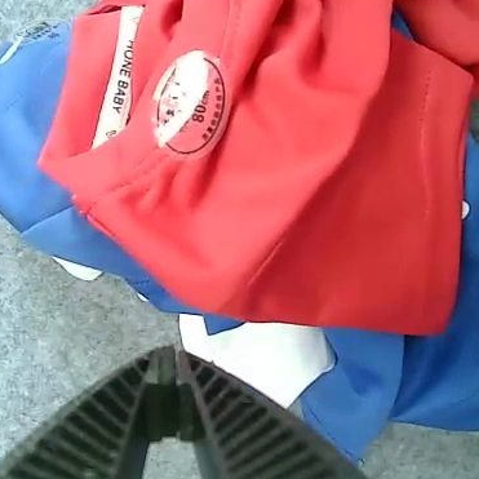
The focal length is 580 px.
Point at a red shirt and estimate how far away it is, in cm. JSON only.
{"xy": [279, 178], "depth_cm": 18.2}
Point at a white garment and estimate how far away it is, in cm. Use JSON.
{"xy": [276, 358], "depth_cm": 24.0}
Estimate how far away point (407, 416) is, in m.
0.24
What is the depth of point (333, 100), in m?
0.18
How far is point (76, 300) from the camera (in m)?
0.30
